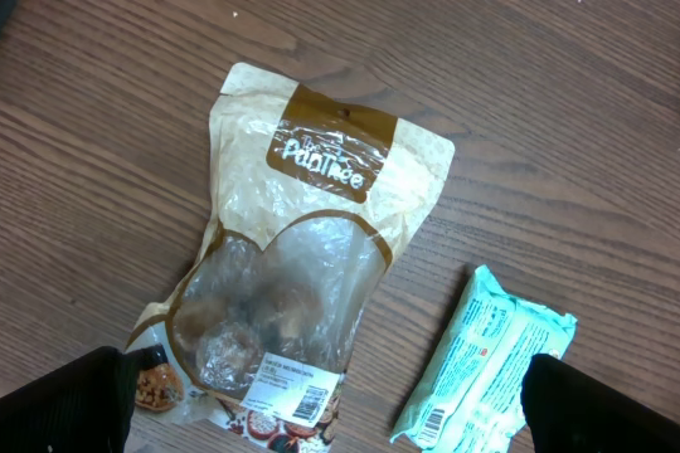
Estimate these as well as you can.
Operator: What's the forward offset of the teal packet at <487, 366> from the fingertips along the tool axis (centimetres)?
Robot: 12.3 cm
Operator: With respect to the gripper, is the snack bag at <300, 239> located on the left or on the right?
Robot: left
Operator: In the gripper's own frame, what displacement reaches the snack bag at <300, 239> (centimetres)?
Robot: left: 1.5 cm, down: 4.3 cm, forward: 14.7 cm
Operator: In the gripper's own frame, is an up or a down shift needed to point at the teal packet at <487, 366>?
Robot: down
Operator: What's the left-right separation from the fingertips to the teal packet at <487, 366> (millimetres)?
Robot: right: 104 mm
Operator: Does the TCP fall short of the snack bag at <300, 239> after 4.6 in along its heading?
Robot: yes
